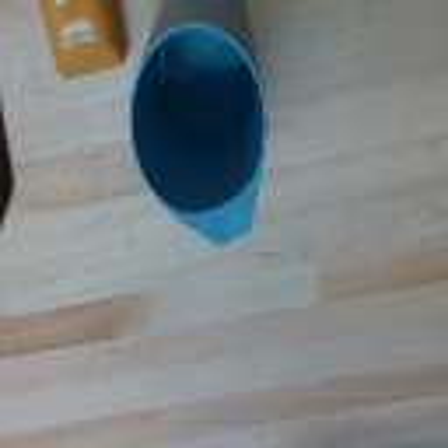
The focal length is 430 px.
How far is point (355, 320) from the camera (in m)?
0.412
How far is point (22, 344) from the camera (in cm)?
42.0
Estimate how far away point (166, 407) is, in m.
0.452
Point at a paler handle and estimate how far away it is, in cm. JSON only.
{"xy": [232, 215], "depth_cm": 26.6}
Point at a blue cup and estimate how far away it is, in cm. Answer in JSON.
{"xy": [197, 113], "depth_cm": 34.3}
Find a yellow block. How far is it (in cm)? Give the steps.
Position in the image: (82, 36)
Edges: (49, 41), (120, 22)
Size in the image = sqrt((120 - 49)**2 + (41 - 22)**2) = 73 px
True size ~ 4.8 cm
Depth = focal length * true size / size in the image = 430 * 4.8 / 73 = 28.3 cm
